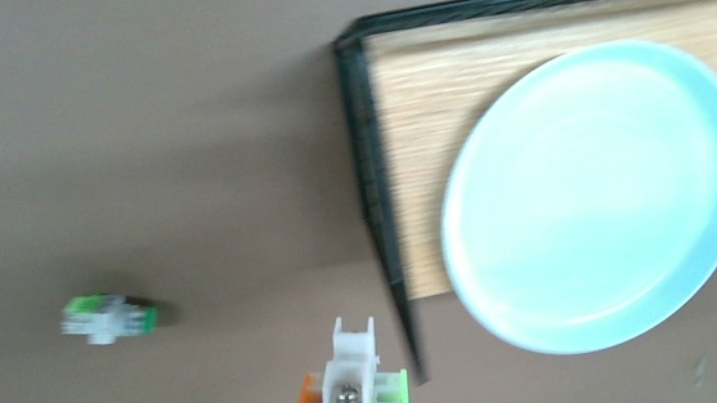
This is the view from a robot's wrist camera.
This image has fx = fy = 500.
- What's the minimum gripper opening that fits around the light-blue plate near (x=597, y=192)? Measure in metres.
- About 0.189 m.
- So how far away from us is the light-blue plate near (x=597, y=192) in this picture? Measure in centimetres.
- About 30.2 cm.
